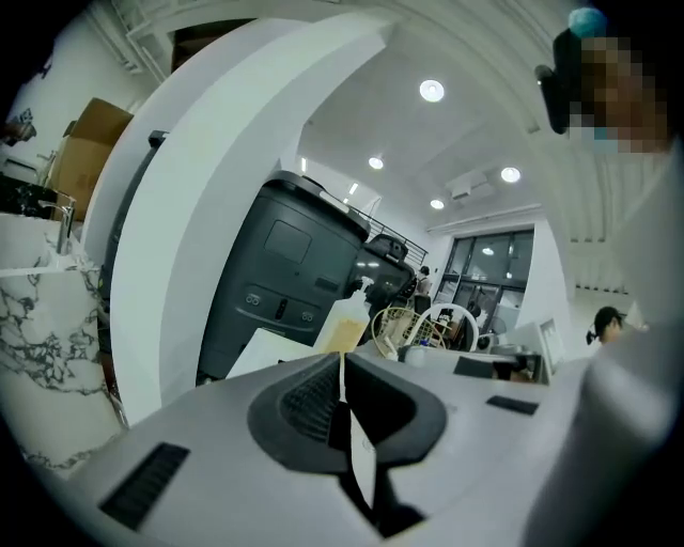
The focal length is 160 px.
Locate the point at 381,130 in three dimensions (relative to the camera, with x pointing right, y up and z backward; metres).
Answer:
(1.064, 3.837, -3.425)

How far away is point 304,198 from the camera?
0.57m

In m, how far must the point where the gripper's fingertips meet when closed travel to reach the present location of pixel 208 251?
0.44

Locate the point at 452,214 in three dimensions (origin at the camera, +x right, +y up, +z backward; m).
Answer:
(4.333, 2.319, -5.351)

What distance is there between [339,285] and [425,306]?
1.33 m

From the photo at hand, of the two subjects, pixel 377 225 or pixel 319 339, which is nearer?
pixel 319 339

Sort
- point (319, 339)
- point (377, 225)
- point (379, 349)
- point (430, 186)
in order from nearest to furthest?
point (319, 339) < point (379, 349) < point (430, 186) < point (377, 225)

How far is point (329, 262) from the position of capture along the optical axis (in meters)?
0.68

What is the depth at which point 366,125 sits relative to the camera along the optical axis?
3.40 metres

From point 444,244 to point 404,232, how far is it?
1883 mm

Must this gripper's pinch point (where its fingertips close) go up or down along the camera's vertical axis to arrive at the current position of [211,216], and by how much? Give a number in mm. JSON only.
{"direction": "up", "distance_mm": 185}

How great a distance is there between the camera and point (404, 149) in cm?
372.1

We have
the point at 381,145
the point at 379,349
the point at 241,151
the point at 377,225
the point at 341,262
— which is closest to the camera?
the point at 241,151

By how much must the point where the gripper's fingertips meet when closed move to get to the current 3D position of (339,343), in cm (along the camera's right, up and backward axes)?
(-1.3, -13.1, -29.5)

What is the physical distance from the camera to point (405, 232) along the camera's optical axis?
6388 mm

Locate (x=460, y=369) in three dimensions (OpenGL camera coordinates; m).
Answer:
(0.091, -0.074, -0.097)

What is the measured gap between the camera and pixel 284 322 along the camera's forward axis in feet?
2.06

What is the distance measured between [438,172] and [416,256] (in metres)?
3.61

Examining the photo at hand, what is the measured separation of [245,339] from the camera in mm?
559

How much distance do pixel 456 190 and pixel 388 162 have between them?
2377mm

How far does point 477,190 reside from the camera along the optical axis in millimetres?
3743

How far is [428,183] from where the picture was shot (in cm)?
454.5

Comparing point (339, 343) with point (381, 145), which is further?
point (381, 145)

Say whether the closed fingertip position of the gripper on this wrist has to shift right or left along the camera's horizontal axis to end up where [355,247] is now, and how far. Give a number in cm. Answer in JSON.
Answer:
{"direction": "right", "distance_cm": 5.8}

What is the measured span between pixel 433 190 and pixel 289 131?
5927mm

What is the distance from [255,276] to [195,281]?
23.6 cm

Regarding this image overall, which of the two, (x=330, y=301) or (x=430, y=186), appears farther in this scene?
(x=430, y=186)
